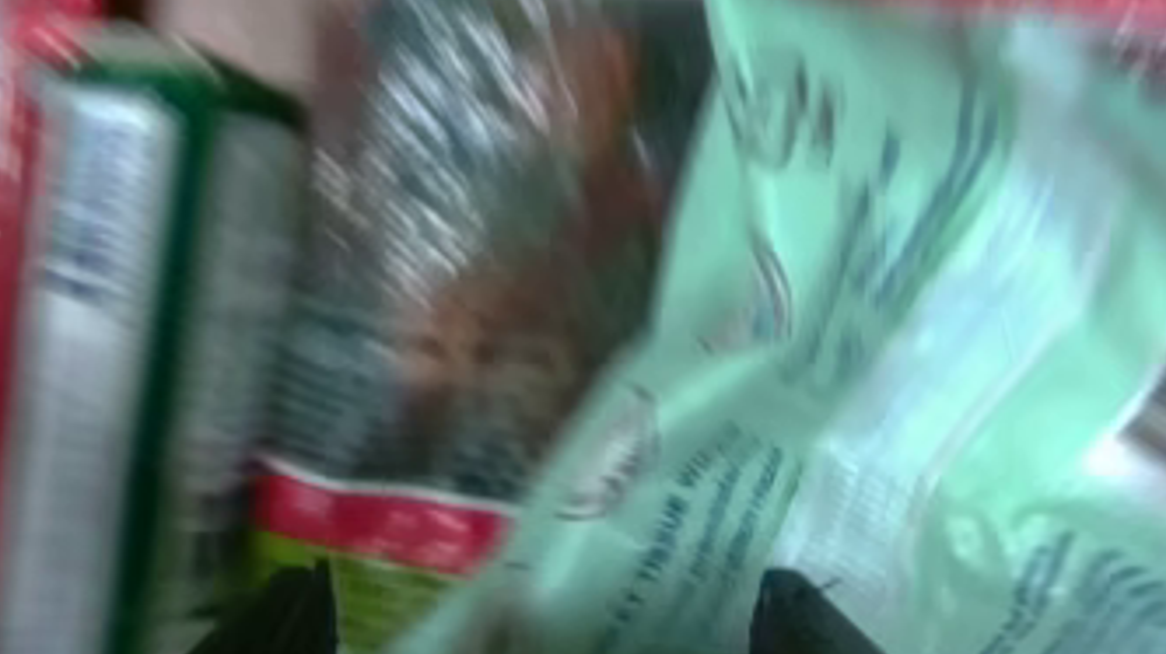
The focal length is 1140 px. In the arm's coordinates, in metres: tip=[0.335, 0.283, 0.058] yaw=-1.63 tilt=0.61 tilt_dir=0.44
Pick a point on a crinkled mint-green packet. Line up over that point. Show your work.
Crinkled mint-green packet: at (1006, 389)
Spot straight below the gripper: (555, 608)
Offset right in the picture ≈ 0.038 m
Offset up in the picture ≈ 0.019 m
Picture right, in the arm's axes = (cos(yaw), sin(yaw)) = (cos(-1.63), sin(-1.63)) = (-0.059, -0.998)
Picture up, in the arm's axes = (-sin(yaw), cos(yaw)) = (0.998, -0.059)
Move = offset right × picture right + offset up × picture up = 0.038 × (-0.059, -0.998) + 0.019 × (0.998, -0.059) = (0.017, -0.039) m
Goal = tip + move = (0.335, 0.283) + (0.017, -0.039) = (0.352, 0.244) m
Length of the move = √(0.017² + (-0.039)²) = 0.043 m
Lined up before the move (within 0.02 m)? 0.043 ≥ 0.02, so no
